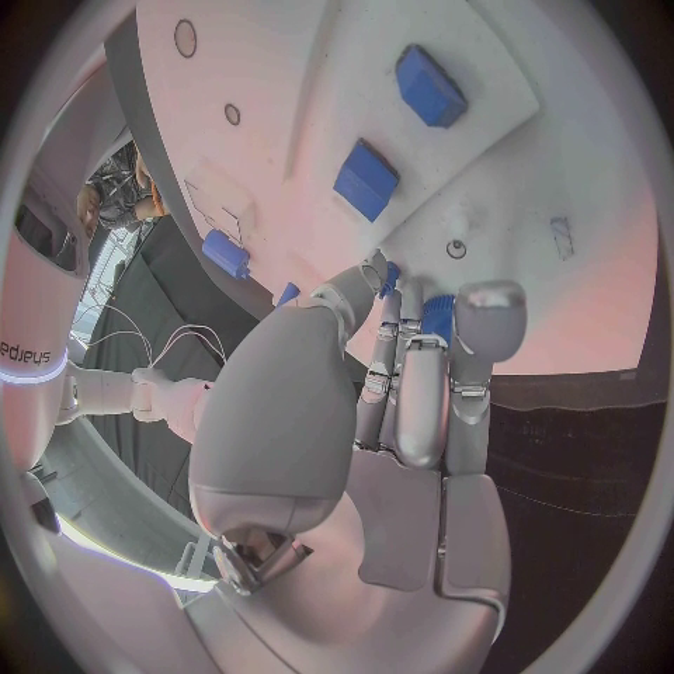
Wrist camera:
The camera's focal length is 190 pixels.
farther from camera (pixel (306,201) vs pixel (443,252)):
Pixel (306,201).
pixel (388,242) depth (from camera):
11 centimeters.
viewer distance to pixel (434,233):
9 centimeters.
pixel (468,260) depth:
9 centimeters.
